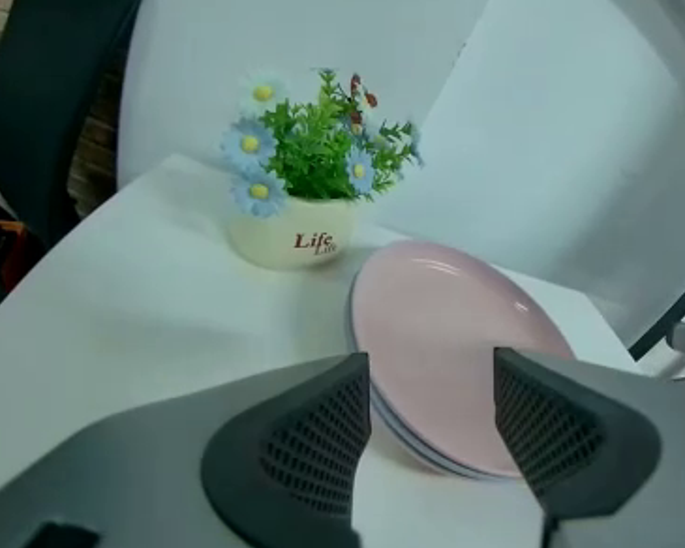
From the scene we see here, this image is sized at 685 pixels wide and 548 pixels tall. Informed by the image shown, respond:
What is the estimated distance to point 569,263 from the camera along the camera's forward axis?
2.100 feet

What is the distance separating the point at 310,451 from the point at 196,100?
1.303 ft

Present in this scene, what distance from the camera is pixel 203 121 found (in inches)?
13.12

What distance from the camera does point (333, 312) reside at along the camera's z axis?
26.9cm

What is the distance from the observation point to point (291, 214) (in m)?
0.241

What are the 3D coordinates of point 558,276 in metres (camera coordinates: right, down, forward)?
(0.624, 0.034, 0.676)

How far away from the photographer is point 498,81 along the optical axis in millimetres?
380

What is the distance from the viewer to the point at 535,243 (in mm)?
605

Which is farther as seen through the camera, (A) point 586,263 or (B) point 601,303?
(B) point 601,303

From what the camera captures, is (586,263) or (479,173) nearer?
(479,173)

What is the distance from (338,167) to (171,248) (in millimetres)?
172

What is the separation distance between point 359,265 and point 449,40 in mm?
281

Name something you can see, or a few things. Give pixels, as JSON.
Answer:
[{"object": "black office chair", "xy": [72, 55]}]

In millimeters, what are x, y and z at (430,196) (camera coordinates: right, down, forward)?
(180, -162, 553)

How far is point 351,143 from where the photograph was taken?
20.4cm

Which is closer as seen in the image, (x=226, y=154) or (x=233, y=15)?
(x=226, y=154)

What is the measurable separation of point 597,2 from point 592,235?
596mm

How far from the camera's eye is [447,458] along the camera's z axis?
0.507ft
